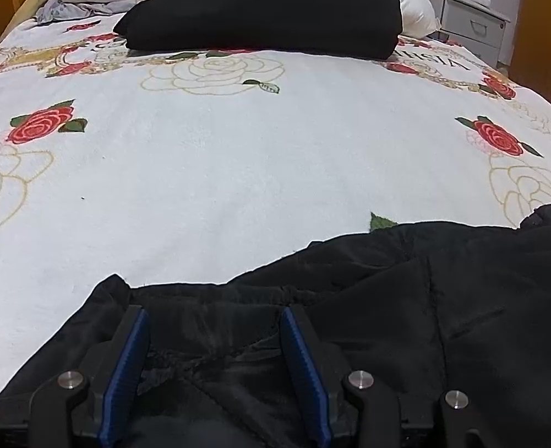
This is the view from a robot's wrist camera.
* **the spot at <317, 8> depth:** 50.7 centimetres
* **sensor-to-spot at <154, 196> distance:** 22.1 centimetres
* **greater camera distance (the spot at <280, 156>, the spot at <3, 227>):** The spot at <280, 156>
* **the spot at <63, 260> camera distance:** 17.1 centimetres
* **the spot at <497, 148> observed depth:** 36.1 centimetres
* **depth at the spot at <39, 181>:** 22.4 centimetres
